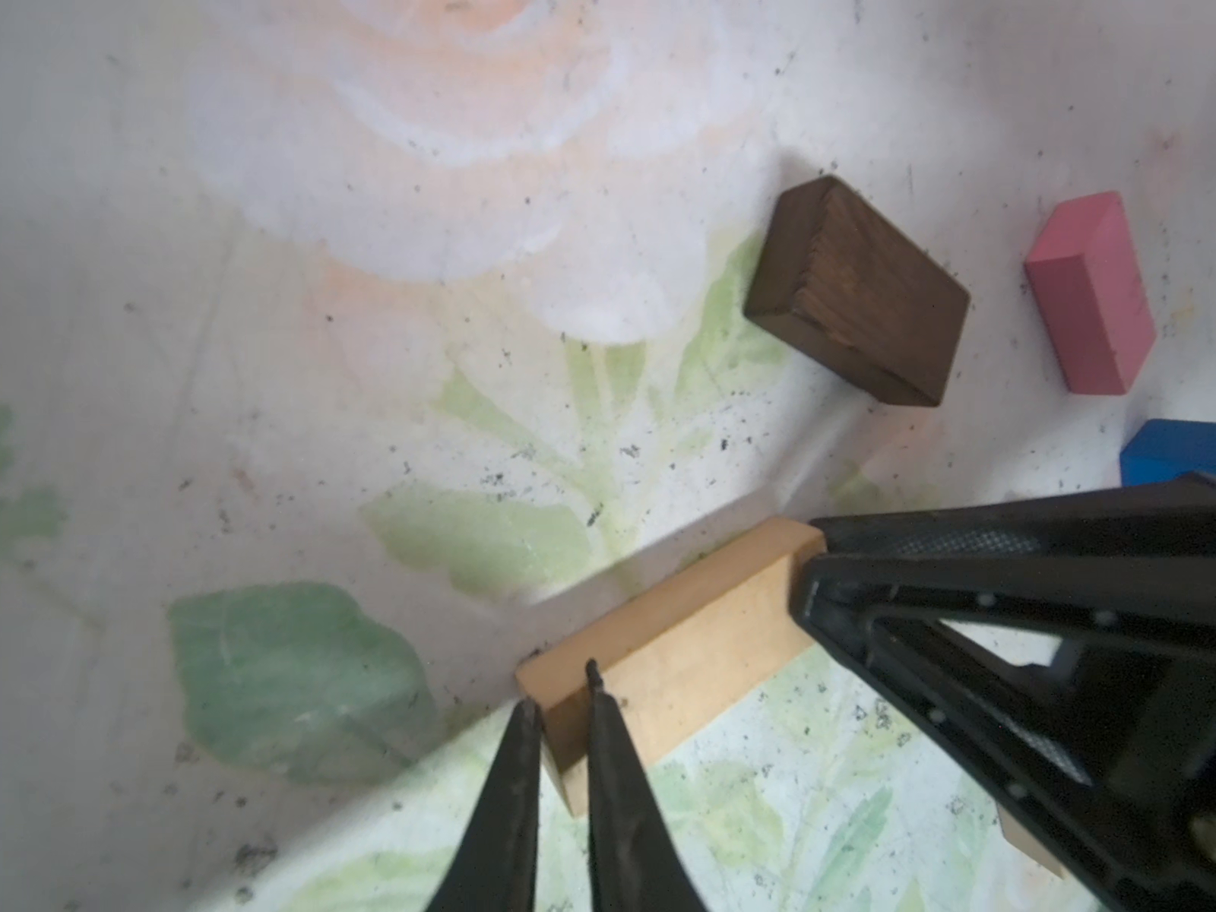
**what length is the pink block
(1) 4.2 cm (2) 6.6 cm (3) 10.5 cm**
2

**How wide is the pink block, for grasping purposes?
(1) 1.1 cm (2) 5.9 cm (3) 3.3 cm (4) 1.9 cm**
3

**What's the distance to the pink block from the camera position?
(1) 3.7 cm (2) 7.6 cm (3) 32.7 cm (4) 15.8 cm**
4

